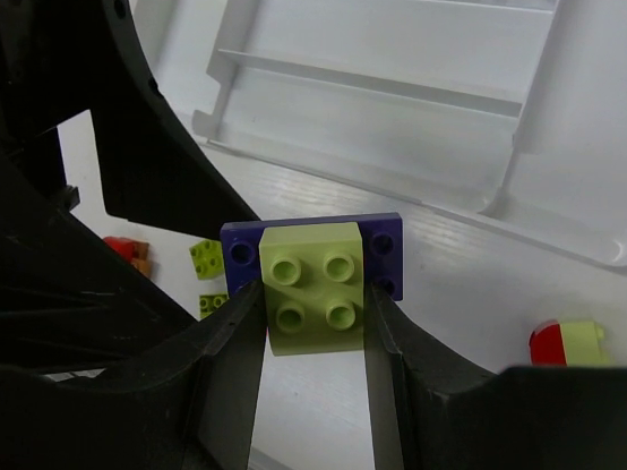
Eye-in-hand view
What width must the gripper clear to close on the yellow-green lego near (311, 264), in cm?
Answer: 3.0 centimetres.
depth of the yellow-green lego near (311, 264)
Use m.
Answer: 0.136 metres.
